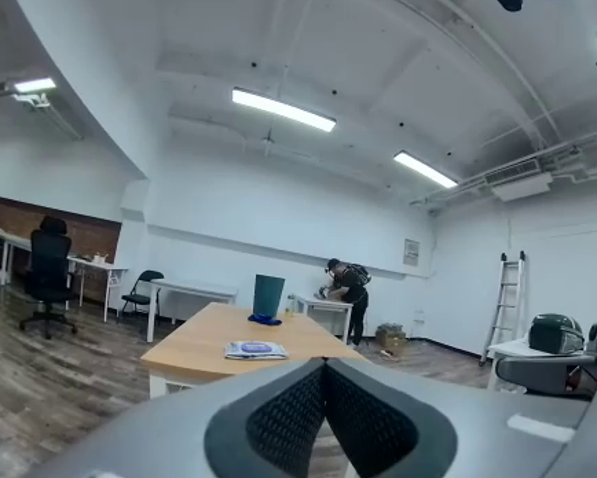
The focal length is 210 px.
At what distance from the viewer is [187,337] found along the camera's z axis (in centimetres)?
71.8

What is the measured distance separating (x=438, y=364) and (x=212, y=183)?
4.606 m

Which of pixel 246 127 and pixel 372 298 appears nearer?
pixel 246 127

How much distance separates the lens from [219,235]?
3260mm

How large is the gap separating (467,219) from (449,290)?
1.557 meters

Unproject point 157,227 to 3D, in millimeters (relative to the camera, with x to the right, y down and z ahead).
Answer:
(-2307, -218, 3117)

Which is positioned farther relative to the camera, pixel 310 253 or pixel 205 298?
pixel 310 253

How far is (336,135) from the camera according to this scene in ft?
10.250

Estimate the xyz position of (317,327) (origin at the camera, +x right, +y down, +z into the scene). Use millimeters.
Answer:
(115, 586, 1283)

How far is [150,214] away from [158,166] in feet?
2.555

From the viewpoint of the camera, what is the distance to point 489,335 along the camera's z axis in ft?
7.412

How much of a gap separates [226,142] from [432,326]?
544.8 centimetres

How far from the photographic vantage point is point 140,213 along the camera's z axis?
2.793 meters

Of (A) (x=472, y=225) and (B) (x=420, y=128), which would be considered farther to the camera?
(A) (x=472, y=225)

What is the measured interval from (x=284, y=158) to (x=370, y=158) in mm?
1560

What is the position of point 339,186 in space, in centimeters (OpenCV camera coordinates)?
(76.4, -102.6, 387.2)

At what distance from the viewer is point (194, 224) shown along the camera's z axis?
10.440ft

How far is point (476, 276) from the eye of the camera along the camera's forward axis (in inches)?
117.42

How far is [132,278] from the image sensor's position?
8.969 feet

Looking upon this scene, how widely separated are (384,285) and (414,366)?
1749mm

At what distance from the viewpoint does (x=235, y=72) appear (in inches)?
86.39
